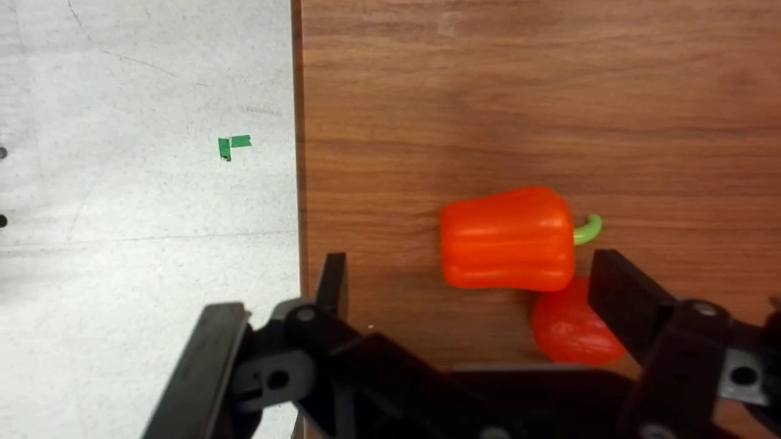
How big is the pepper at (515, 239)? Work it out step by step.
True span ~ 6.8 cm
Opposite edges: (441, 239), (590, 239)
Span in the image = 590 - 441 = 149 px
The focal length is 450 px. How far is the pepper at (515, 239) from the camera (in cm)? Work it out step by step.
Distance = focal length * true span / span in the image = 450 * 6.8 / 149 = 20.5 cm
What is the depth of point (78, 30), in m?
0.909
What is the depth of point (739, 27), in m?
0.211
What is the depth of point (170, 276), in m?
0.983
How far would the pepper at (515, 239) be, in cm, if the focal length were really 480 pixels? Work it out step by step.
Distance = focal length * true span / span in the image = 480 * 6.8 / 149 = 21.9 cm
